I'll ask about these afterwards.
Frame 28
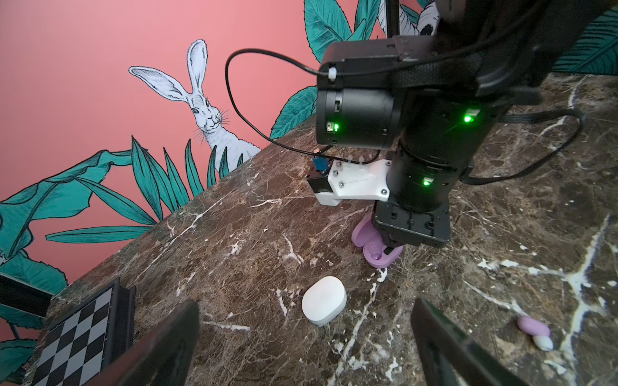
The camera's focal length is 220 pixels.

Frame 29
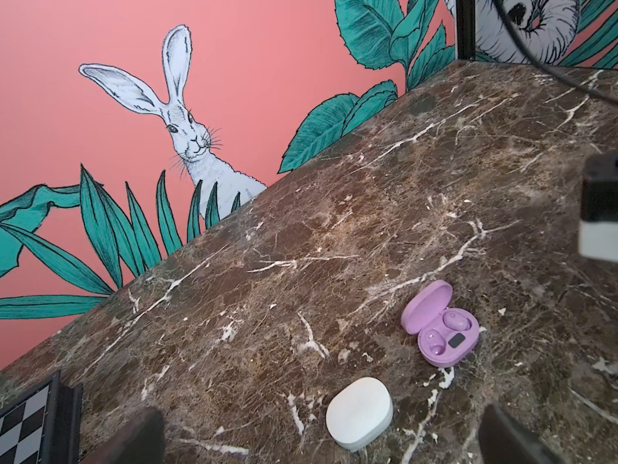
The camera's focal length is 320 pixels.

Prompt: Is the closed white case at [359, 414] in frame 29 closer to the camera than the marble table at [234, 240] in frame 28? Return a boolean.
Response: True

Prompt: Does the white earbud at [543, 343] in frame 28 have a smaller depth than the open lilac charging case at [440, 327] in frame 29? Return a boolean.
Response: True

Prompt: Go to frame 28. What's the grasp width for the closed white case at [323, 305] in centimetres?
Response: ~6 cm.

